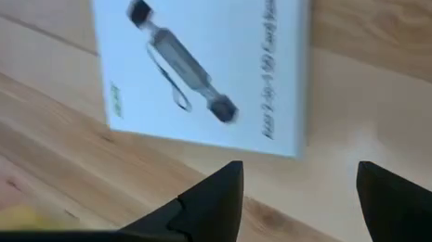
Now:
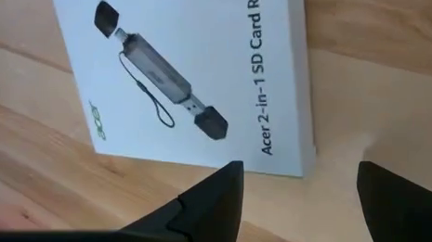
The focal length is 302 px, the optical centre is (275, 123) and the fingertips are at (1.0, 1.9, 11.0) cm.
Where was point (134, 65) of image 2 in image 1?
[159, 54]
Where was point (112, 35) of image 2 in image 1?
[144, 27]
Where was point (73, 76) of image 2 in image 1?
[100, 59]
